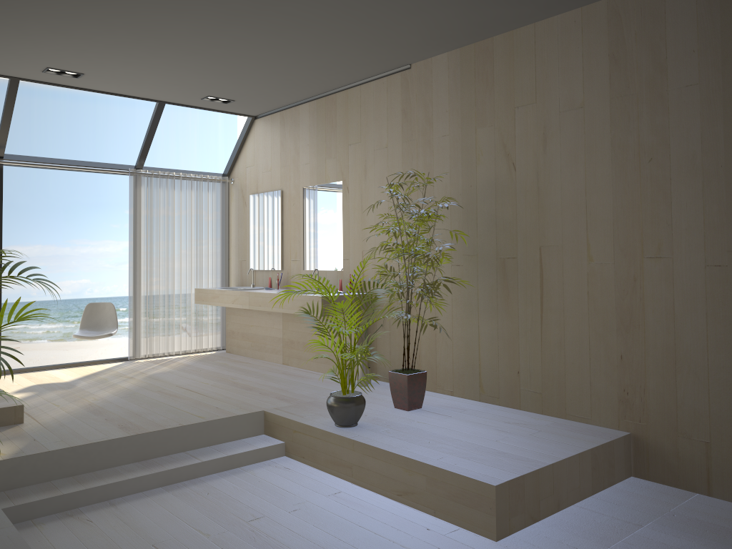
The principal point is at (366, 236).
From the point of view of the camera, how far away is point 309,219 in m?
6.50

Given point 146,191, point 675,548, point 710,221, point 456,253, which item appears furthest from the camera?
point 146,191

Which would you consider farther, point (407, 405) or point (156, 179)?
point (156, 179)

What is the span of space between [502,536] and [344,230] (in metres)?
3.49

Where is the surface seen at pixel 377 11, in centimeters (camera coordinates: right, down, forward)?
(7, -151, 427)

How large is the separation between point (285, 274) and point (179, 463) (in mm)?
3063

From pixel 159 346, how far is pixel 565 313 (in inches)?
182

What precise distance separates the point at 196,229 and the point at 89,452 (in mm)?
3881

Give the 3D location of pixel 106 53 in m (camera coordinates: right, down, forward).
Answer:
(-2.09, -1.47, 5.08)

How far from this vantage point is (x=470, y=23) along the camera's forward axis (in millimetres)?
4487

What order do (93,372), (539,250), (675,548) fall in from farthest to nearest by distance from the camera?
(93,372) → (539,250) → (675,548)

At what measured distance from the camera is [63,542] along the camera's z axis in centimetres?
305

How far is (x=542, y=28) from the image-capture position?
444cm

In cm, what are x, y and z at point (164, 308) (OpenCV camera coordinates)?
(-225, 81, 709)

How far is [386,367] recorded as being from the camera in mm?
5594

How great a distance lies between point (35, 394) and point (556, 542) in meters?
4.24

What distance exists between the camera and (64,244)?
15.9 m

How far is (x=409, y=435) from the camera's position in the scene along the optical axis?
3897 millimetres

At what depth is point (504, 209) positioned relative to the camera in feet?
15.3

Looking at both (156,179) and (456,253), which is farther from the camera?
(156,179)

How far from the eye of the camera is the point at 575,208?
4.23m

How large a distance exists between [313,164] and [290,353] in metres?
1.95

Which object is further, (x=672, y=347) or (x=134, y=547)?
(x=672, y=347)
